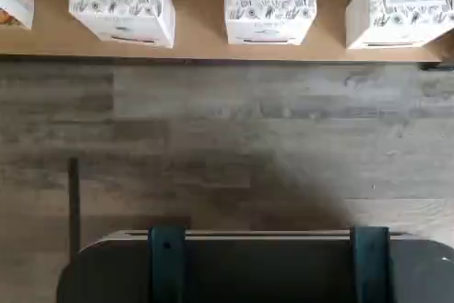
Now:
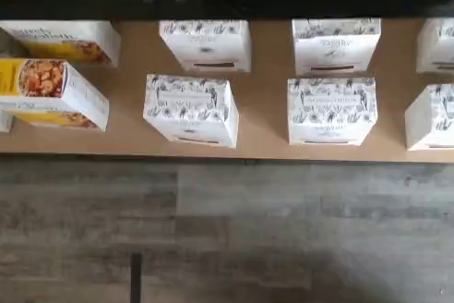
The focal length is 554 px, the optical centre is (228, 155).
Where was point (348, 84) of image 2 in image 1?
out of view
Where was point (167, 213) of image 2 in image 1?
[104, 117]
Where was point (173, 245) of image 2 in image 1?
[111, 149]
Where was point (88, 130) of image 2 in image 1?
[12, 28]
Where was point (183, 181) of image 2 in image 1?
[119, 84]
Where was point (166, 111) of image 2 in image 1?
[94, 5]
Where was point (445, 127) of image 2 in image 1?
[383, 23]
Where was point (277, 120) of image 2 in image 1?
[215, 18]
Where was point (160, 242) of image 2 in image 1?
[97, 146]
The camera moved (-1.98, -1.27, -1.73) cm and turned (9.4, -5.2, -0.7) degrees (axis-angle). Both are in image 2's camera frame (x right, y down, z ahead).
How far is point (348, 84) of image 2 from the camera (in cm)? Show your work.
In image 1: out of view, so can't triangulate
Depth ~ 78.7 cm
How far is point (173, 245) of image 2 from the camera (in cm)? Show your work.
In image 1: (111, 149)
Lens distortion: small
With the camera's turn undone = (111, 149) rotated by (-9.4, 5.2, 0.7) degrees = (161, 239)
Disparity in x = 161 - 173 = -12 px
Pixels from centre = 161 - 228 = -67 px
Depth = (focal length * move right - pixels from centre * move ahead) / disparity = (554 * (-1.98) - (-67) * (-1.73)) / (-12) = (-1096.92 - 115.91) / (-12) = -1212.83 / (-12) = 101.1 cm
